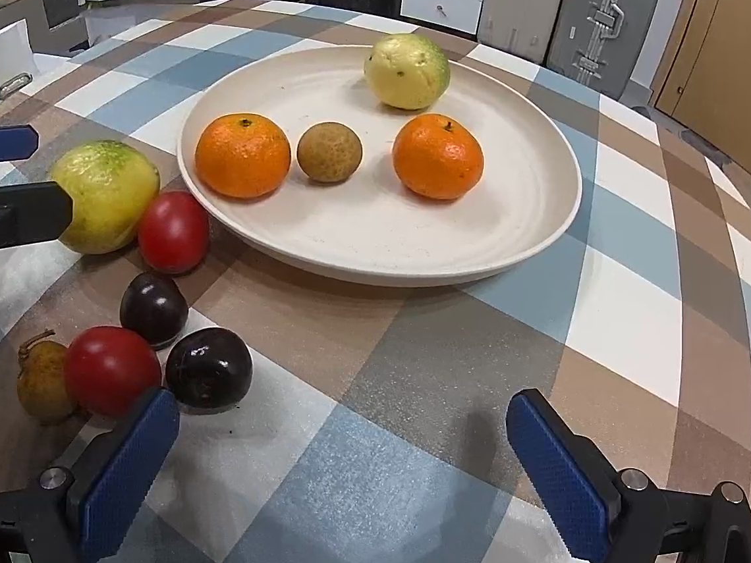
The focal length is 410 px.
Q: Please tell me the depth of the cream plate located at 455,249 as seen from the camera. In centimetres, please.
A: Roughly 18.0 centimetres from the viewpoint.
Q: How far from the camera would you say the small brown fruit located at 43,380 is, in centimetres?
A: Somewhere near 11.0 centimetres.
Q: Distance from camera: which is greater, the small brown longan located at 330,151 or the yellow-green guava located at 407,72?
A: The yellow-green guava is deeper.
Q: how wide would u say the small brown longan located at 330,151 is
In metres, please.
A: Roughly 0.032 metres.
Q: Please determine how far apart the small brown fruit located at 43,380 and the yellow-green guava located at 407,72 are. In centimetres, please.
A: approx 24.1 centimetres
